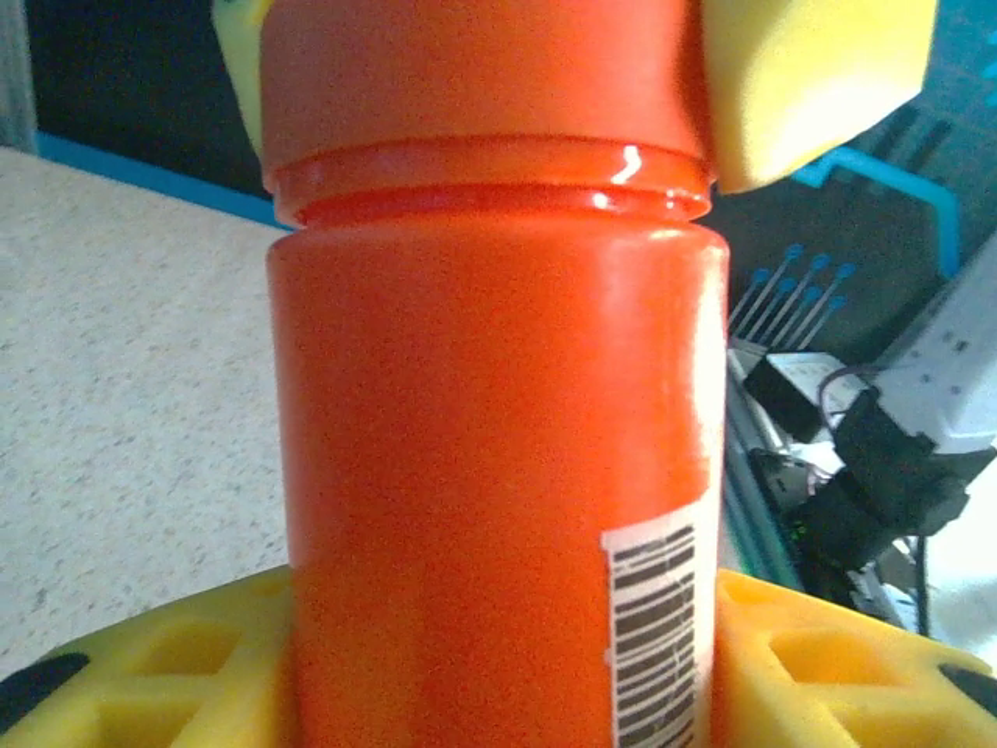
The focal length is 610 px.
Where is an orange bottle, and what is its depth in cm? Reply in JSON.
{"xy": [499, 468], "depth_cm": 5.1}
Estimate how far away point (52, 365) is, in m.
0.376
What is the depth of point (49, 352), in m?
0.383
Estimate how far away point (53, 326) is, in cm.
40.1
